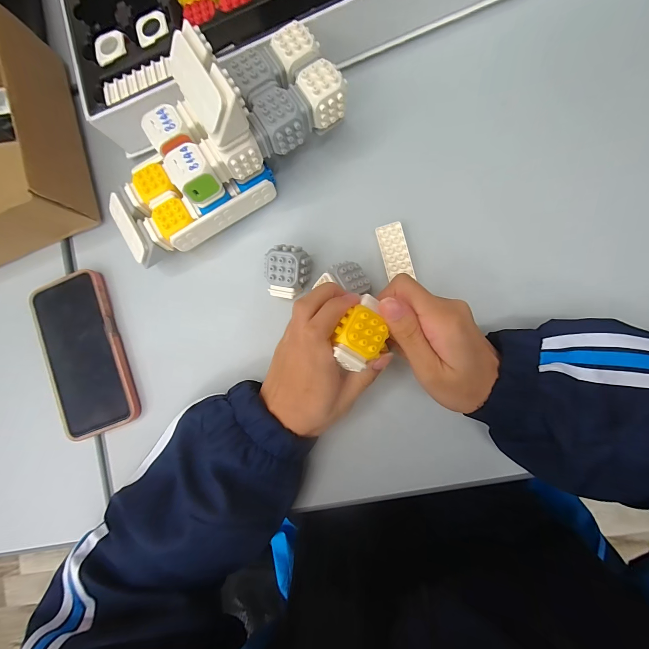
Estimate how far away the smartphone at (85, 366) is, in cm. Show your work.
Edges: (60, 279), (105, 432)
Actual span parallel to the image plane ≈ 17.0 cm
Span in pixels = √((105 - 60)² + (432 - 279)²) = 159 px
Focal length ≈ 300 px
Distance = focal length · actual span / span in pixels = 300 · 17.0 / 159 = 32.1 cm
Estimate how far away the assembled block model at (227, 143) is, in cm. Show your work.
Edges: (306, 26), (124, 240)
Actual span parallel to the image plane ≈ 22.6 cm
Span in pixels = √((306 - 124)² + (240 - 26)²) = 281 px
Distance = focal length · actual span / span in pixels = 300 · 22.6 / 281 = 24.1 cm
